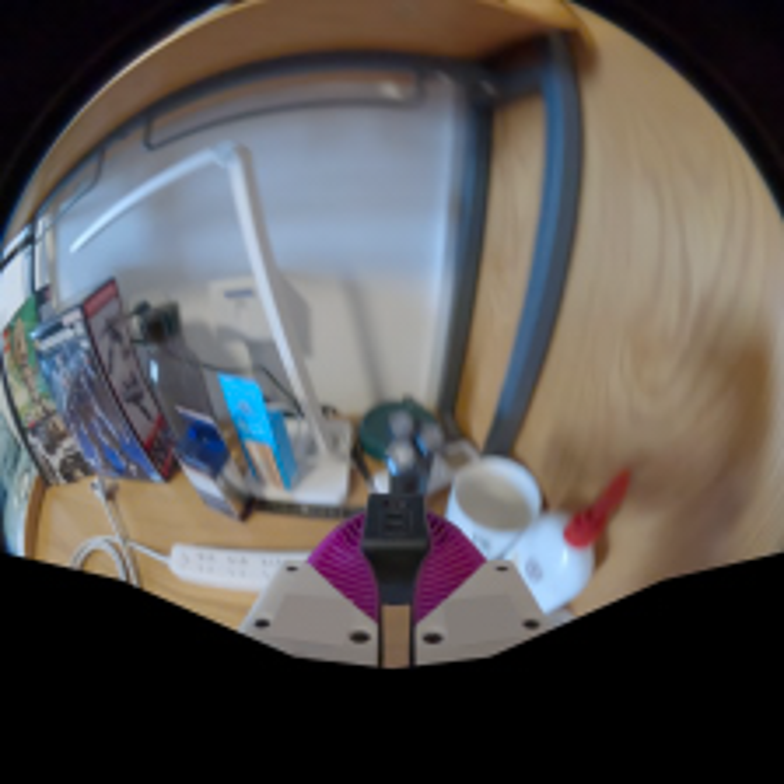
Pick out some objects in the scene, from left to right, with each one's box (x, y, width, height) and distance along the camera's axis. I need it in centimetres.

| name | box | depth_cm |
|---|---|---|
| white desk lamp | [70, 144, 284, 360] | 39.0 |
| white power strip | [168, 542, 140, 50] | 24.8 |
| blue box | [217, 374, 81, 116] | 29.5 |
| dark green round container | [360, 399, 78, 63] | 42.8 |
| white mug | [444, 455, 98, 105] | 29.1 |
| white bottle with red nozzle | [508, 472, 122, 140] | 17.9 |

